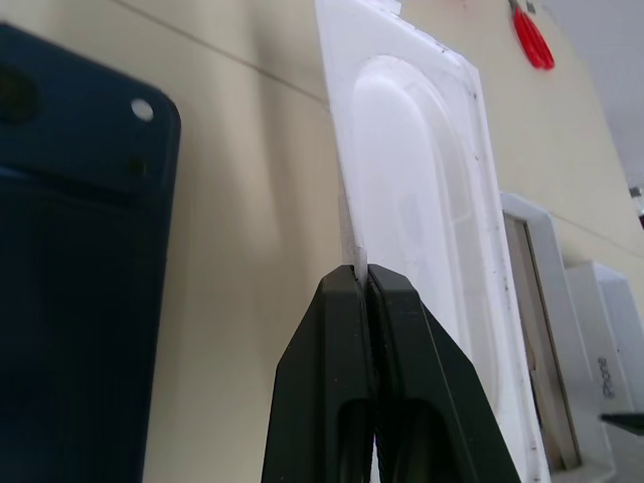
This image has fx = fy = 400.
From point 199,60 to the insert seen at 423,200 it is 0.111 meters.
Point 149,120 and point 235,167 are 0.037 meters apart.
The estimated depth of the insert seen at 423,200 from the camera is 0.149 meters.
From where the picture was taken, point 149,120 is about 0.135 meters away.
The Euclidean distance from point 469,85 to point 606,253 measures 0.423 meters.
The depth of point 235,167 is 0.161 meters.
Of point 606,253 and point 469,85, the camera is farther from point 606,253.
